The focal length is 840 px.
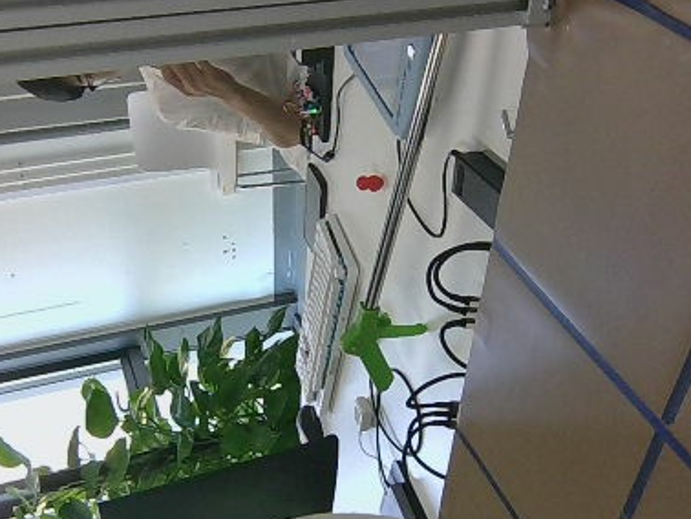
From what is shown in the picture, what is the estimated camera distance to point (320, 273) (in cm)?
139.9

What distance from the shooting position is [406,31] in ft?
1.873

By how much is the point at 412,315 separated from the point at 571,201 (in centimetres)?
51.3

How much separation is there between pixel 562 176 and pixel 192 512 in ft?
2.211

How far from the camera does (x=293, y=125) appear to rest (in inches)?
60.97

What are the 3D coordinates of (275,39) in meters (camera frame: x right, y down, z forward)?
(-0.045, -0.139, 0.540)

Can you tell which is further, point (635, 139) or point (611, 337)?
point (611, 337)

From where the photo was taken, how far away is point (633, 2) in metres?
0.539

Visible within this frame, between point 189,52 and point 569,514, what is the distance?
48.9 centimetres

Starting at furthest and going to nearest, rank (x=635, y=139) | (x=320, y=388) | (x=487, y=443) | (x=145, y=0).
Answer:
(x=320, y=388), (x=487, y=443), (x=635, y=139), (x=145, y=0)

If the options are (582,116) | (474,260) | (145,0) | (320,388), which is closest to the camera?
(145,0)

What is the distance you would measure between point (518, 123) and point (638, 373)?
0.218 m

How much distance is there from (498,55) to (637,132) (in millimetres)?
298

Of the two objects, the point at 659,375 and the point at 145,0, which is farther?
the point at 659,375

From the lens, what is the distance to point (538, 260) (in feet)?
2.283

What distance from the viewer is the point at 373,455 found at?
1.380m

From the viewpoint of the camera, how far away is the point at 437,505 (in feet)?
3.681

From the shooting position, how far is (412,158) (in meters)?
0.911

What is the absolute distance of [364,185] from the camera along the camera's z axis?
1.153m

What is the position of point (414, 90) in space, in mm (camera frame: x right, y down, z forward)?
(75, -186, 944)

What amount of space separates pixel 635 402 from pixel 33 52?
46.4 cm

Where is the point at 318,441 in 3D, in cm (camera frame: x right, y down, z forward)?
(-3.4, 23.6, 108.7)

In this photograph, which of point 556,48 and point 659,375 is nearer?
point 659,375
